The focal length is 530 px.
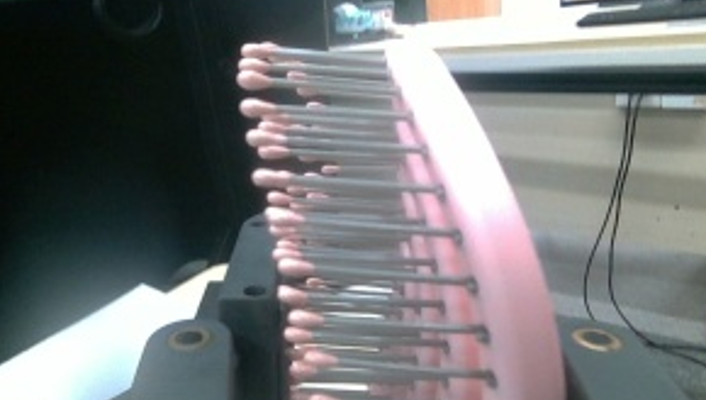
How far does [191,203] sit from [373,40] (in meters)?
0.77

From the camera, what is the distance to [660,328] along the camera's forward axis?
1409 millimetres

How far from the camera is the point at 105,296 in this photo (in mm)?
1386

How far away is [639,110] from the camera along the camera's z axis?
1.19 m

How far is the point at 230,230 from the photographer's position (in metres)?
1.61

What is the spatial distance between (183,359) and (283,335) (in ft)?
0.06

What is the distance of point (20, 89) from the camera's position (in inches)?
45.72

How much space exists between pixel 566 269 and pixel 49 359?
1294 mm

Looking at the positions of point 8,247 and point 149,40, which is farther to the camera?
point 149,40

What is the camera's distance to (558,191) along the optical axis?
4.474 ft

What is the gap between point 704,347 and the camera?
1.32 metres

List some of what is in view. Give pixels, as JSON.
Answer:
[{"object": "hairbrush", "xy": [432, 284]}]

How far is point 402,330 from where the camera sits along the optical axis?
0.235 ft

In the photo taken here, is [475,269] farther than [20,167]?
No

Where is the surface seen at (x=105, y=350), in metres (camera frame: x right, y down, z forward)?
(-0.214, 0.130, 0.437)

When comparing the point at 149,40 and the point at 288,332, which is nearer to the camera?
the point at 288,332

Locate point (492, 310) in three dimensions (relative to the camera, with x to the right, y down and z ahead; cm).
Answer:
(1.7, 1.3, 6.4)

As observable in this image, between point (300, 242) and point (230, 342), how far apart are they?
0.065ft
